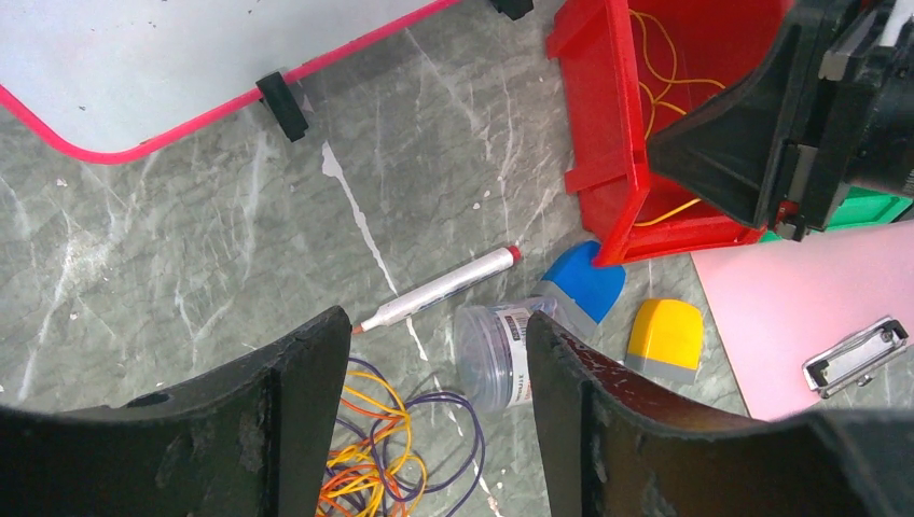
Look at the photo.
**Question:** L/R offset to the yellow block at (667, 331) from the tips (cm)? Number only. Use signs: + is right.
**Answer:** 14.3

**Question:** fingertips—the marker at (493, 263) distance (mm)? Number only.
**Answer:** 141

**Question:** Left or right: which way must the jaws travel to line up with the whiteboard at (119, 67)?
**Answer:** left

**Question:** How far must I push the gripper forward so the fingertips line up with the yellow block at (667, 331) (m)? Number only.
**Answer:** 0.076

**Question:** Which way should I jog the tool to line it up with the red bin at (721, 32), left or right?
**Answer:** right

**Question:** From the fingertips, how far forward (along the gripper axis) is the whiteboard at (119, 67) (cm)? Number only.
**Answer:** 11.0

